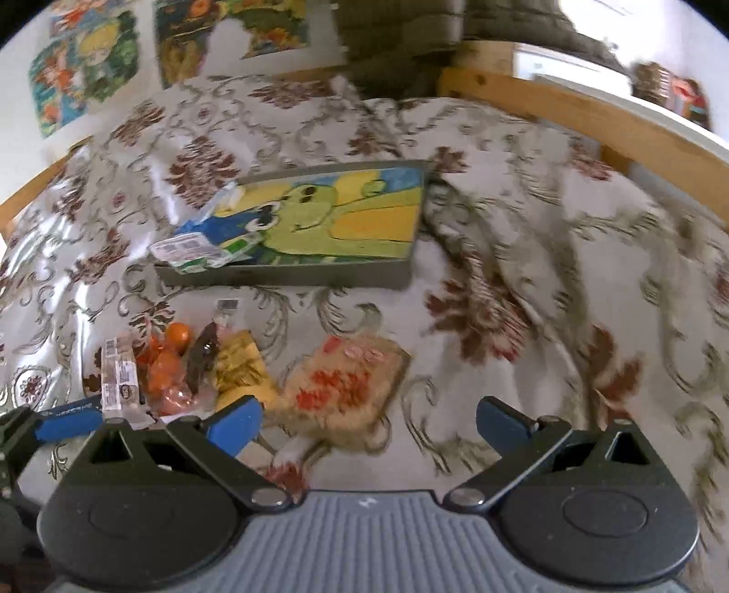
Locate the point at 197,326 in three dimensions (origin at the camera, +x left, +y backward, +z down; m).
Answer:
(0.190, -0.341, 0.010)

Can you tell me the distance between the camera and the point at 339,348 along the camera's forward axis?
29.3 centimetres

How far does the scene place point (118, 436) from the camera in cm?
6.6

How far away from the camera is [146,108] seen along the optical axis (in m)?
0.63

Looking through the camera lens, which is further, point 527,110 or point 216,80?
point 216,80

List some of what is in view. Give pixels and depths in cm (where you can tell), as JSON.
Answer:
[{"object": "yellow packet", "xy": [239, 365], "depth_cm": 30.4}, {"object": "orange packet", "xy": [166, 365], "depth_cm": 29.3}, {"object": "clear bar packet", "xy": [120, 379]}, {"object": "blue bar", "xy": [69, 415]}, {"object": "red-and-tan packet", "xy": [346, 386], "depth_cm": 25.3}, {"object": "grey tray", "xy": [292, 274], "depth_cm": 35.1}]

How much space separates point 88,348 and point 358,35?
0.92m

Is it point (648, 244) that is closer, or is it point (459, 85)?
point (648, 244)

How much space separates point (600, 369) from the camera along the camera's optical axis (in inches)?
8.93

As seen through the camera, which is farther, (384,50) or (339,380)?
(384,50)

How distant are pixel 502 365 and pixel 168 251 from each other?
1.466ft

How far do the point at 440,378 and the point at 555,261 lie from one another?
0.16 m

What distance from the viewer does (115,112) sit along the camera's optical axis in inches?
31.13

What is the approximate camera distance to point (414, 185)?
1.570ft

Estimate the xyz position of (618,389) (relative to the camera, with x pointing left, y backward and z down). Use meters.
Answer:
(-0.199, -0.212, 0.058)

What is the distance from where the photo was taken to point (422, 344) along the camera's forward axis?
0.963ft

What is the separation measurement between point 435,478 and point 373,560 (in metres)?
0.19

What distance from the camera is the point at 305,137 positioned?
2.070 ft
